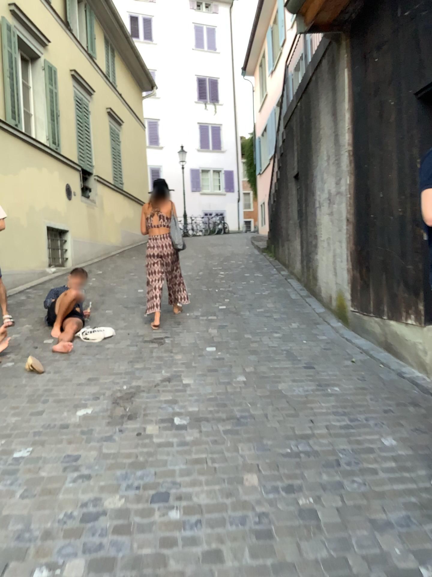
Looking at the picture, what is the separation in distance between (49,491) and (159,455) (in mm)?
596

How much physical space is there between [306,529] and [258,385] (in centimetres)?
167

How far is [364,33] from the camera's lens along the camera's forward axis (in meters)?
4.46

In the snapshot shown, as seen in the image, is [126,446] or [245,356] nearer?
[126,446]

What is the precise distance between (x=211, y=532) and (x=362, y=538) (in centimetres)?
61

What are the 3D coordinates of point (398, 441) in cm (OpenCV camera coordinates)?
(104, 91, 275)

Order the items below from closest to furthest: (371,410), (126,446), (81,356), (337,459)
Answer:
(337,459) < (126,446) < (371,410) < (81,356)

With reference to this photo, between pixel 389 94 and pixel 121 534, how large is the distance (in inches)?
146

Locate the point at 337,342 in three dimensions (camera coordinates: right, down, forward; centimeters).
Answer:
(119, 59, 470)

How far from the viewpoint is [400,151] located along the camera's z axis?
380 cm

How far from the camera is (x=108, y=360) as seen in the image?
13.8 ft

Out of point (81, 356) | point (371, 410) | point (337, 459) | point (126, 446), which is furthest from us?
point (81, 356)

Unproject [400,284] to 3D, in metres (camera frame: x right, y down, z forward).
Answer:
(1.53, 0.02, 4.00)

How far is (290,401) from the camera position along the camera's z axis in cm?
334

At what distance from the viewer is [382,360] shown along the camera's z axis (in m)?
4.16

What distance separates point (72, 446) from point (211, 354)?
6.15 ft

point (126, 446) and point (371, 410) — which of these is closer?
point (126, 446)

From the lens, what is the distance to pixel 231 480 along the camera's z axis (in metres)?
2.38

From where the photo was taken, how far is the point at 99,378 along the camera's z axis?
12.4 feet

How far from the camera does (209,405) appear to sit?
129 inches

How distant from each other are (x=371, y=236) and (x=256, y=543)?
316cm

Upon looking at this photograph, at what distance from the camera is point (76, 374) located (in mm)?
3865
